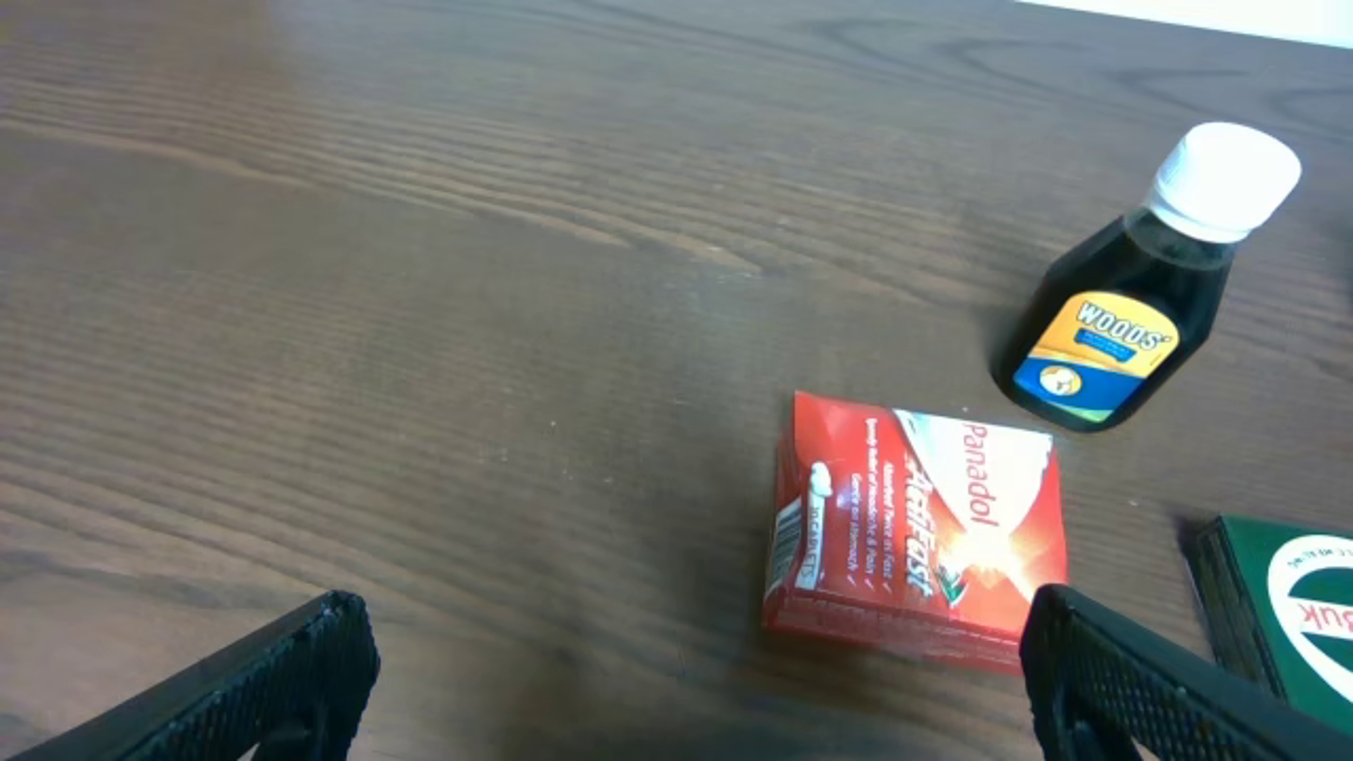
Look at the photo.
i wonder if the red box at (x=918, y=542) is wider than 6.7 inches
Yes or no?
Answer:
No
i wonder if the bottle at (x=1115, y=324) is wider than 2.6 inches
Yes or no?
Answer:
No
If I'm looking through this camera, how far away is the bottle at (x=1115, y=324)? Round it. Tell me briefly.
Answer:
About 9 inches from the camera.
